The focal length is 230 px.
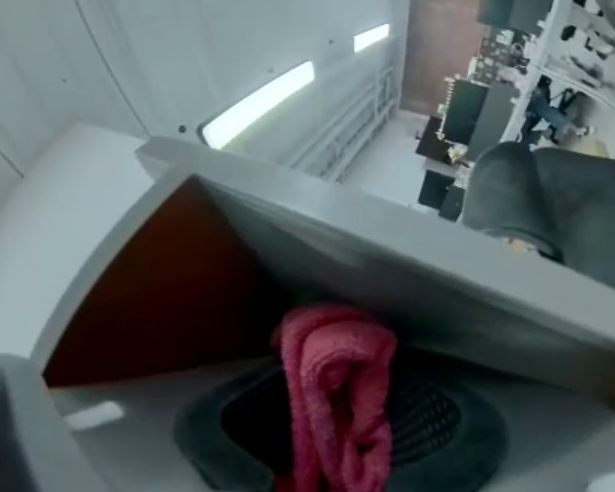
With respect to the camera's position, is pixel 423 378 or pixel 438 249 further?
pixel 423 378

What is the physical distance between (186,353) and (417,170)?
4.17 metres

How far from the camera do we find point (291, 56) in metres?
1.93

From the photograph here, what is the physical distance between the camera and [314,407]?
0.07 meters

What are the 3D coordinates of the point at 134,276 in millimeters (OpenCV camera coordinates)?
(-50, 9, 59)

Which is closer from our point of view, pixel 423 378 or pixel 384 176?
pixel 423 378

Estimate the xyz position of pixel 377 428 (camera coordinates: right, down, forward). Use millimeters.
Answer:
(26, 77, 79)

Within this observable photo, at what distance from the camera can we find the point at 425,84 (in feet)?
11.62

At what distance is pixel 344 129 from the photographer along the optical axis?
10.765ft

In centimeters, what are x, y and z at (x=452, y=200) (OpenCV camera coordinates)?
(172.7, -54.2, 235.0)

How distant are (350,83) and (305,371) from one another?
3742 millimetres

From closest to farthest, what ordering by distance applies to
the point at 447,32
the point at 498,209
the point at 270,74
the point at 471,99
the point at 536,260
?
the point at 536,260 → the point at 498,209 → the point at 471,99 → the point at 270,74 → the point at 447,32

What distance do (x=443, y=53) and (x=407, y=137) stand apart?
177.5 centimetres

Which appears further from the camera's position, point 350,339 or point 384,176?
point 384,176

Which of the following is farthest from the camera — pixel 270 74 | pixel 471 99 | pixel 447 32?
pixel 447 32

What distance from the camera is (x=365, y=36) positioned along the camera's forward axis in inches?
84.22

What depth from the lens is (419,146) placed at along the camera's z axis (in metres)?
3.34

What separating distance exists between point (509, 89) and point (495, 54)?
303 mm

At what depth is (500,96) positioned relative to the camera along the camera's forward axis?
1.15 metres

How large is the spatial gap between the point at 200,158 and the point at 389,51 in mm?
5057

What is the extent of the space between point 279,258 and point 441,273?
0.190 feet

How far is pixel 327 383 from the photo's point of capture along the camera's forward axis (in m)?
0.07

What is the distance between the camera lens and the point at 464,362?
3.10 inches
